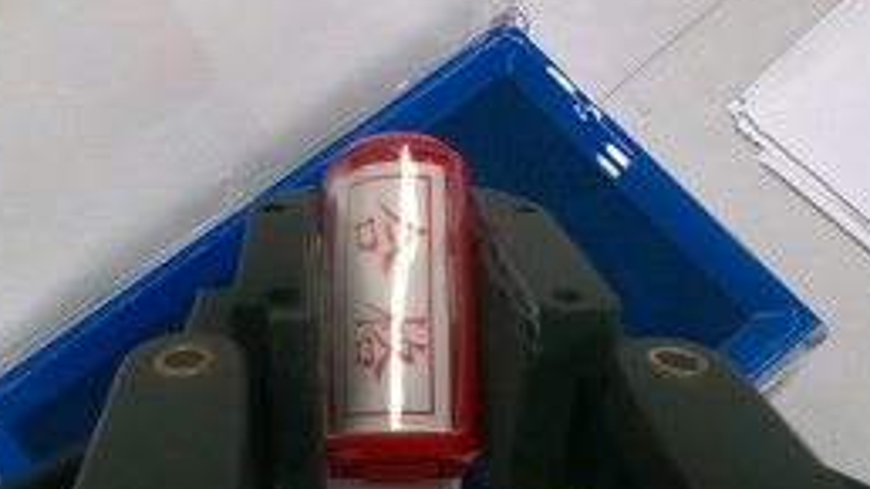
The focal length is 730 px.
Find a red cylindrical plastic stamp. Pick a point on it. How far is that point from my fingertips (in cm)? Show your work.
Where the fingertips would meet: at (373, 292), depth ≈ 10.8 cm
Red cylindrical plastic stamp: at (396, 251), depth ≈ 10.2 cm
Ahead = object depth - fingertip depth = 10.2 - 10.8 = -0.6 cm
Right of the fingertips ≈ 0.3 cm
Down from the fingertips ≈ -0.5 cm
Straight-line distance = sqrt(ahead^2 + right^2 + down^2) = sqrt((-0.6)^2 + 0.3^2 + (-0.5)^2) = 0.8 cm
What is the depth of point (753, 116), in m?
0.16
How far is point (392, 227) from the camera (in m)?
0.10
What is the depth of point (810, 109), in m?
0.16
